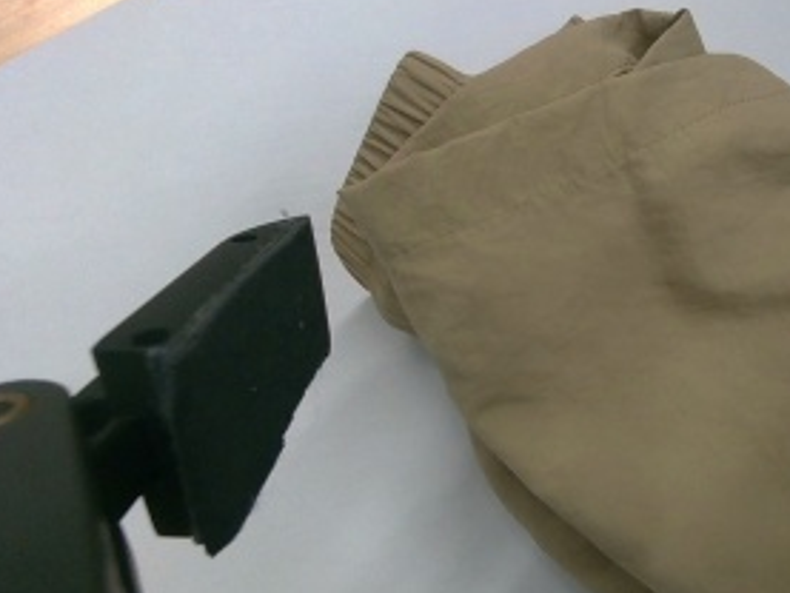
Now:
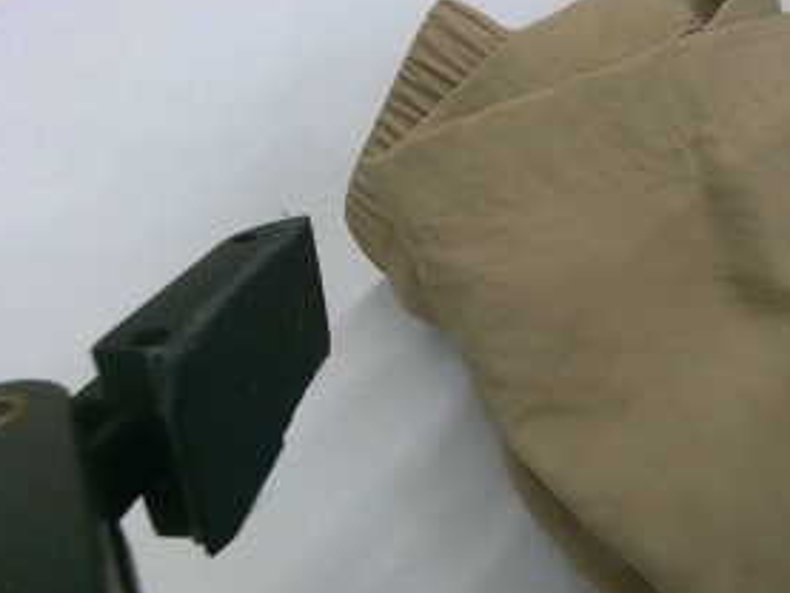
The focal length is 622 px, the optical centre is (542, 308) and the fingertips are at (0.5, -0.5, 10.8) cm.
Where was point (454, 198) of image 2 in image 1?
[419, 218]
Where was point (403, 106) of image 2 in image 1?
[378, 143]
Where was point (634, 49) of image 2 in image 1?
[574, 89]
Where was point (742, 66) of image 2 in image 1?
[666, 100]
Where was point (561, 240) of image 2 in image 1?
[513, 252]
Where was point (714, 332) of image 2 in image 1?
[653, 329]
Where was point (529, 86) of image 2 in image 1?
[483, 123]
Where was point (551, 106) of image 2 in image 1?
[501, 139]
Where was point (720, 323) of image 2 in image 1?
[657, 321]
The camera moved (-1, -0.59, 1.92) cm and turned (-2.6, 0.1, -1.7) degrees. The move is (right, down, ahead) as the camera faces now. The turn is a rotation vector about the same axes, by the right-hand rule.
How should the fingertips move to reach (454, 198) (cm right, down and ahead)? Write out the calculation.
Same point in image 1: (419, 218)
Lens distortion: small
With the camera's turn undone = (419, 218) rotated by (2.6, -0.1, 1.7) degrees = (420, 185)
Disparity in x = 420 - 454 = -34 px
Pixels from centre = 420 - 542 = -122 px
Depth = (focal length * move right - pixels from centre * move ahead) / disparity = (622 * (-1) - (-122) * 1.92) / (-34) = (-622 - (-234.24)) / (-34) = -387.76 / (-34) = 11.4 cm
Right of the camera = (x - centre x) * depth / focal length = (454 - 542) * 11.4 / 622 = -1.6 cm
Down from the camera = (y - centre y) * depth / focal length = (198 - 308) * 11.4 / 622 = -2.0 cm
Offset = (right, down, depth) - fingertips = (-1.6, -2.0, 11.4) - (0.5, -0.5, 10.8) = (-2.1, -1.5, 0.6) cm
Between the fingers? maybe
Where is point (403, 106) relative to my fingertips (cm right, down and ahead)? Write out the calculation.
Same point in image 1: (378, 143)
Lens distortion: small
With the camera's turn undone = (378, 143) rotated by (2.6, -0.1, 1.7) degrees = (380, 107)
Disparity in x = 380 - 403 = -23 px
Pixels from centre = 380 - 542 = -162 px
Depth = (focal length * move right - pixels from centre * move ahead) / disparity = (622 * (-1) - (-162) * 1.92) / (-23) = (-622 - (-311.04)) / (-23) = -310.96 / (-23) = 13.5 cm
Right of the camera = (x - centre x) * depth / focal length = (403 - 542) * 13.5 / 622 = -3.0 cm
Down from the camera = (y - centre y) * depth / focal length = (106 - 308) * 13.5 / 622 = -4.4 cm
Offset = (right, down, depth) - fingertips = (-3.0, -4.4, 13.5) - (0.5, -0.5, 10.8) = (-3.5, -3.9, 2.7) cm
Between the fingers? no
